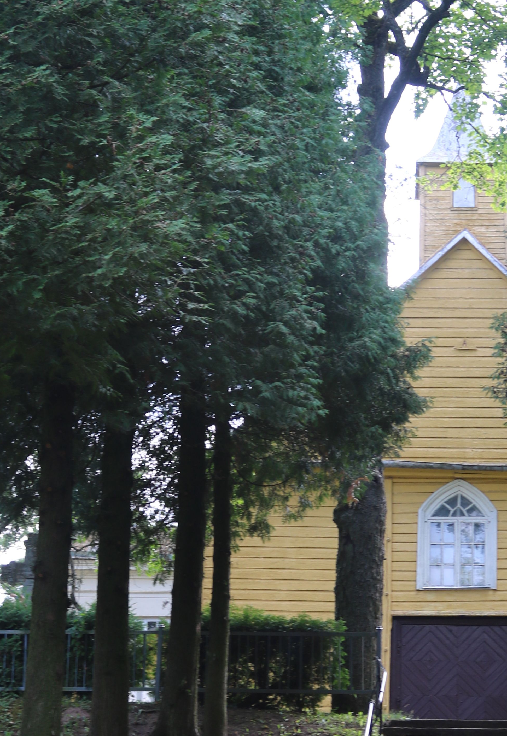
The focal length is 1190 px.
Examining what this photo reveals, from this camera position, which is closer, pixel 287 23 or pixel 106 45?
pixel 106 45

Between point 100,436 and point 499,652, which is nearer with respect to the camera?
point 100,436

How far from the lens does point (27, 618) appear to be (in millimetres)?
18060

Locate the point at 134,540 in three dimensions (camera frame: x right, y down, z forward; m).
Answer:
(-1.54, 2.25, 15.45)

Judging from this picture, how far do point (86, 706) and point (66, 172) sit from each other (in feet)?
35.0

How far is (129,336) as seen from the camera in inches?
383

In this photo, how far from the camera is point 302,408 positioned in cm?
1147

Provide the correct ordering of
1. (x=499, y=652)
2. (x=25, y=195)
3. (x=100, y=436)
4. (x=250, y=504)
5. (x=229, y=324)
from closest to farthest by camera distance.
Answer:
(x=25, y=195) < (x=229, y=324) < (x=100, y=436) < (x=250, y=504) < (x=499, y=652)

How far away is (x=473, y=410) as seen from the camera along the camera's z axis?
2172 centimetres

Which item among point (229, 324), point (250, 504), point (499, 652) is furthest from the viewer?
point (499, 652)

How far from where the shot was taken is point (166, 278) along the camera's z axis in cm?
830

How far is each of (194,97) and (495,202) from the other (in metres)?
16.3

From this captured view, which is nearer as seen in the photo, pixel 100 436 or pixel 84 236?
pixel 84 236

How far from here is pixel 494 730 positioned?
14.6 metres

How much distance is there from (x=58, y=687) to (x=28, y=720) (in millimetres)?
345

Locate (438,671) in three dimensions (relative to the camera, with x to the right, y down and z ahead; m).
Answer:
(3.21, 5.28, 20.23)

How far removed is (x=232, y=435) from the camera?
1323cm

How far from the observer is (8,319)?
796cm

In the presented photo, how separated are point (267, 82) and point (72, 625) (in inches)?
380

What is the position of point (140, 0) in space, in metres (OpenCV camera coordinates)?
(-0.76, -2.49, 8.47)

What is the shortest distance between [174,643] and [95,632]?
1648 millimetres

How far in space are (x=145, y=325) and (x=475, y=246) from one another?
1422 centimetres

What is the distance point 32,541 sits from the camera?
21.8 m
